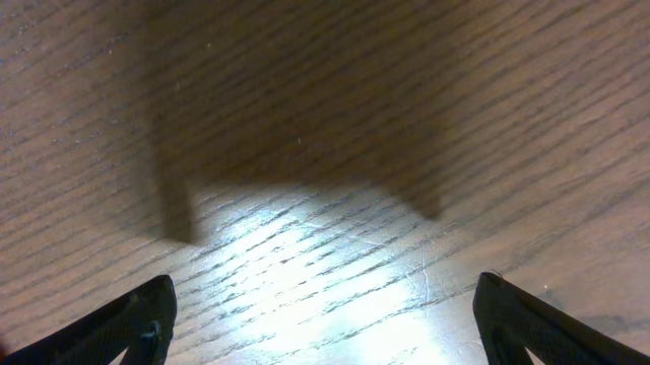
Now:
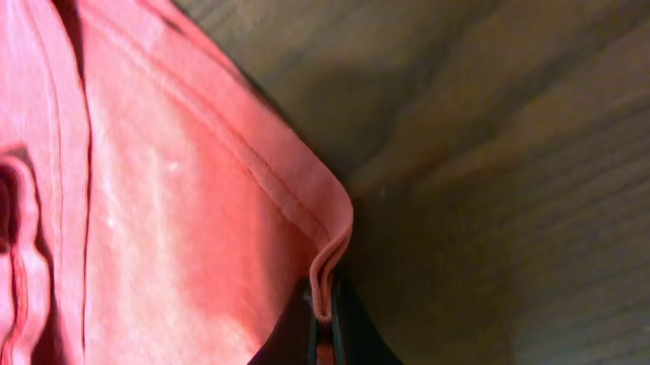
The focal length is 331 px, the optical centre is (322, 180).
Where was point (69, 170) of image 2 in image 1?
out of view
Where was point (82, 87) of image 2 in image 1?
out of view
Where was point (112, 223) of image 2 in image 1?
out of view
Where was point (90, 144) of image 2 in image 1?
out of view
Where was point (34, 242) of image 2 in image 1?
out of view
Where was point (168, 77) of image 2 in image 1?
out of view
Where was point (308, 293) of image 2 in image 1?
on the gripper
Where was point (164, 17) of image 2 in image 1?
out of view
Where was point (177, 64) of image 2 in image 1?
out of view
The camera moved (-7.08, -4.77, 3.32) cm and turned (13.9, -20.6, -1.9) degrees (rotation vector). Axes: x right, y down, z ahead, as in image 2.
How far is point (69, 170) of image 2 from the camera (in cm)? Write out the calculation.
In image 1: out of view, so can't triangulate
Depth by eye ≈ 13.1 cm
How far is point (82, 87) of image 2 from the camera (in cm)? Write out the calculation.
In image 1: out of view, so can't triangulate
Depth by eye ≈ 12.8 cm
